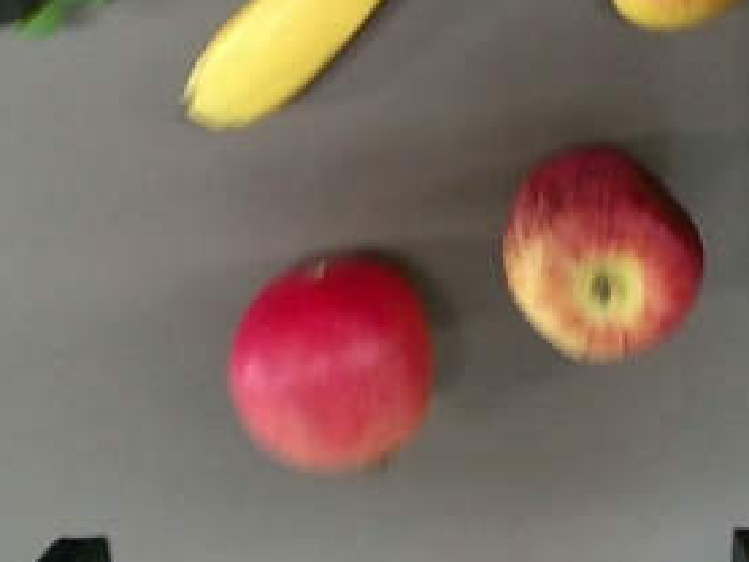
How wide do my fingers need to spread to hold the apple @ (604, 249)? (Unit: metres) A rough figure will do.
around 0.07 m
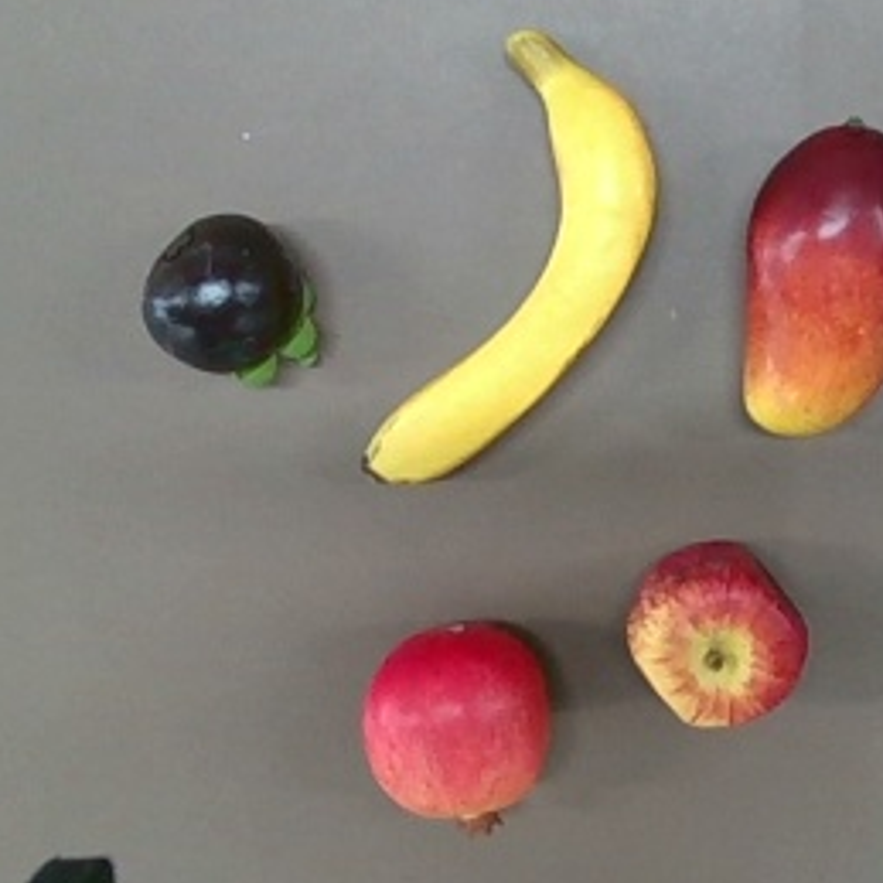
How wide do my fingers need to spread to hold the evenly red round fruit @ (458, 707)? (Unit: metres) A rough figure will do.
around 0.08 m
